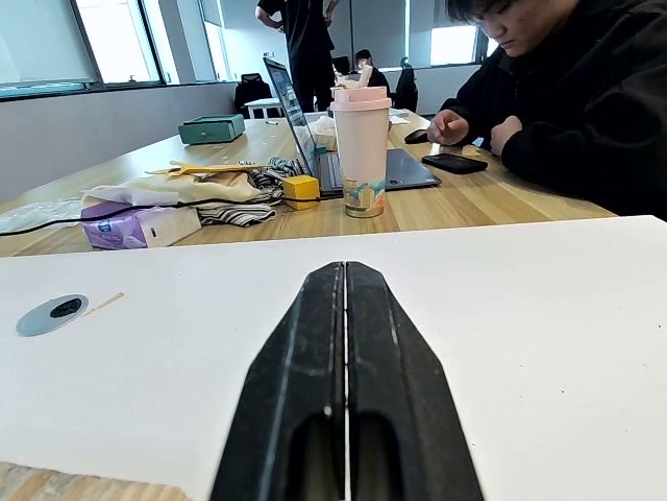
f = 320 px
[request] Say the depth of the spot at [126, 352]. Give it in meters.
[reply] 0.260 metres
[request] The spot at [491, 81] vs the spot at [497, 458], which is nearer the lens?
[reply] the spot at [497, 458]
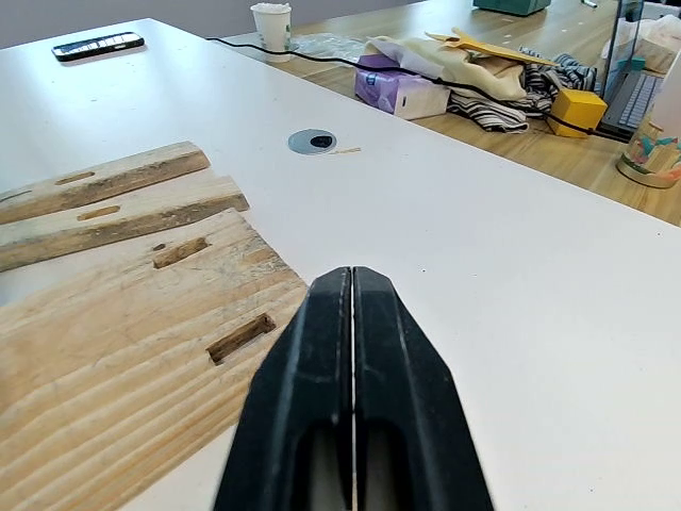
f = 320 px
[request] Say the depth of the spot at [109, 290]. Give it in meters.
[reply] 0.198 metres
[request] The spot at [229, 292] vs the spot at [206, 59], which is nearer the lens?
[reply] the spot at [229, 292]
